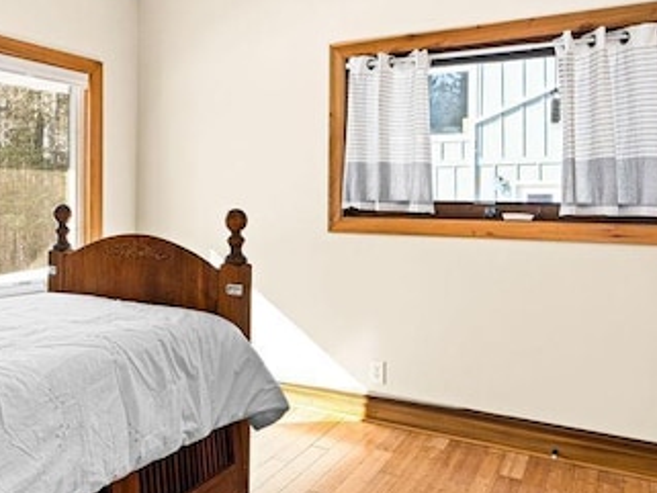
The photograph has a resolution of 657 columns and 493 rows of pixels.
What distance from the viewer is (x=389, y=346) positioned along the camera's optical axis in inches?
147

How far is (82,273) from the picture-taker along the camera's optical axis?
2635mm

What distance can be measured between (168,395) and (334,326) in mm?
1876

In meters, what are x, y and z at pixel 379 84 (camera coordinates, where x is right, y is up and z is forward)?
(0.26, 0.85, 3.65)

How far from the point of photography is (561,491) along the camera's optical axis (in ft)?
10.2

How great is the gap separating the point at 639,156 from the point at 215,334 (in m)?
2.04

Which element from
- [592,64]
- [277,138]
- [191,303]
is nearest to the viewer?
[191,303]

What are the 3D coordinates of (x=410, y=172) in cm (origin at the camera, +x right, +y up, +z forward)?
(41, 39, 364)

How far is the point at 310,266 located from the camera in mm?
3886

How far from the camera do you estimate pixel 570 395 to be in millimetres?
3423

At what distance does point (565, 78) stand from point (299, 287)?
1.70 meters

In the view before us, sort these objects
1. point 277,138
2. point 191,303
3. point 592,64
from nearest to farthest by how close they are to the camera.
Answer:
point 191,303 → point 592,64 → point 277,138

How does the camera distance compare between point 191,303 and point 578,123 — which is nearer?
point 191,303

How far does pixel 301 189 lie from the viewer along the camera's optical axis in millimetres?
3879

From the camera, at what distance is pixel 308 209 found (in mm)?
3869

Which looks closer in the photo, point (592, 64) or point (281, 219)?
point (592, 64)

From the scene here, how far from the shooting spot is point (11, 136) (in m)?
3.49

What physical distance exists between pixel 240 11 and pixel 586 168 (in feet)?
6.73

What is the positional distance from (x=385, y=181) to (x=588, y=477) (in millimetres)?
1605

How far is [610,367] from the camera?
11.0 feet

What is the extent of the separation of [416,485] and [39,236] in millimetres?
2328

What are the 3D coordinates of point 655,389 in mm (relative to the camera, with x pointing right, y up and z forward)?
(1368, -598, 3279)

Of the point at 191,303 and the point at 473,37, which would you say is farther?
the point at 473,37
